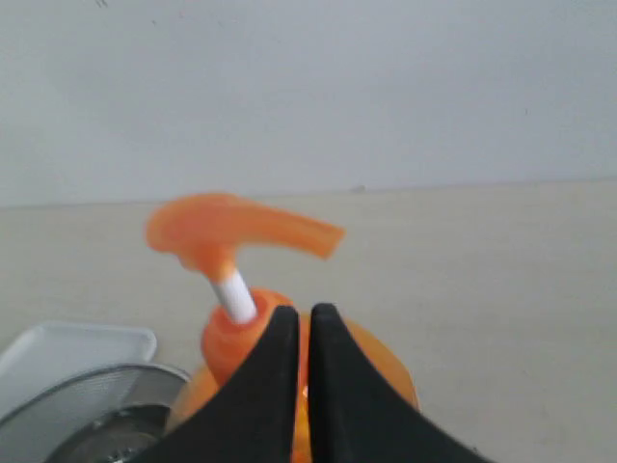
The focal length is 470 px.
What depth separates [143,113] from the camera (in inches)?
26.87

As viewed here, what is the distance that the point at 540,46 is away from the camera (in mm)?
486

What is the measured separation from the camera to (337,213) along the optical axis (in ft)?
2.144

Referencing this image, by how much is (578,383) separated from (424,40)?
35.7 cm

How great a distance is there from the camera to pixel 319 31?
0.540 meters

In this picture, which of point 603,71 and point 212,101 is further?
point 212,101

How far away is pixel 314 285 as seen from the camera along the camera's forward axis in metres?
0.537

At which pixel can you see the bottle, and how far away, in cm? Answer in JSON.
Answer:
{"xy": [227, 339], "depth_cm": 16.2}

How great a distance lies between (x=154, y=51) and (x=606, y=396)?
59.9 cm

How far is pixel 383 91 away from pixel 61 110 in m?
0.487

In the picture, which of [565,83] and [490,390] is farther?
[565,83]

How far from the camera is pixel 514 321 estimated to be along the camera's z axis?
1.400 feet

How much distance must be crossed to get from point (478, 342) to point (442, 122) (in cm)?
26.6

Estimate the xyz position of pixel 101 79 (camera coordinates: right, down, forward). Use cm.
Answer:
(-28.6, -18.3, 66.6)

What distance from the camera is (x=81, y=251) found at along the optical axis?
2.379 ft

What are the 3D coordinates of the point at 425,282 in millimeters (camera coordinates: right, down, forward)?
(124, 74, 498)

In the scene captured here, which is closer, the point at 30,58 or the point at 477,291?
the point at 477,291

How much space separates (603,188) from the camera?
1.832 feet
